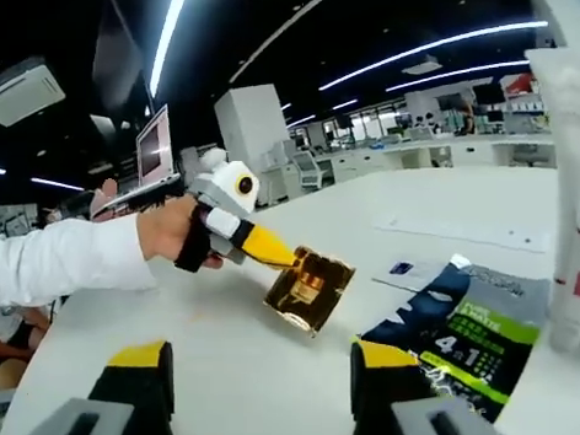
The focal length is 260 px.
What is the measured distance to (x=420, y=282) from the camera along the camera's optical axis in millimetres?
224

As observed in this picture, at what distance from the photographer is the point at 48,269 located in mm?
204

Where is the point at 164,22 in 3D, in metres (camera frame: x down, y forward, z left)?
(-1.990, 1.807, 1.172)

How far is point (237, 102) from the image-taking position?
430.4cm

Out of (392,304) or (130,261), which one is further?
(130,261)

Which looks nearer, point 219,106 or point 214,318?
point 214,318

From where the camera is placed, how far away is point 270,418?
0.399 feet

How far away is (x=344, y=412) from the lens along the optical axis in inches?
4.58

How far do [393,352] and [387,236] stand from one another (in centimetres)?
28.3

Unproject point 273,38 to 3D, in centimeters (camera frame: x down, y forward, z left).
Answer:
(-254.3, 303.1, 16.0)

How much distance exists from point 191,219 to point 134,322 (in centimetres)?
16.4

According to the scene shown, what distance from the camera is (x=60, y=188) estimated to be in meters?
3.76

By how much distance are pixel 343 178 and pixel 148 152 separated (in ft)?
8.01

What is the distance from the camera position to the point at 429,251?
27.5cm

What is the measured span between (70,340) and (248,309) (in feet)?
0.88

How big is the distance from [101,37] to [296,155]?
125.28 inches

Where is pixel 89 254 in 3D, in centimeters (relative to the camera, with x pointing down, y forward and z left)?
(4.0, 22.8, 22.8)

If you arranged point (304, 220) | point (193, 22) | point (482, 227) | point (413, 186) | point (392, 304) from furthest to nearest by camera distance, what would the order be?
point (193, 22) > point (413, 186) > point (304, 220) > point (482, 227) > point (392, 304)

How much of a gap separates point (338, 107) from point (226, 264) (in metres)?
5.29

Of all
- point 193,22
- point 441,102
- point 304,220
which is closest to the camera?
point 304,220

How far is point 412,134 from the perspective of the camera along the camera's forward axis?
125.16 inches

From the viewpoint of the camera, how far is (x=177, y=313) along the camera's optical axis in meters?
0.27

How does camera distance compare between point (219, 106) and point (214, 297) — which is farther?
point (219, 106)
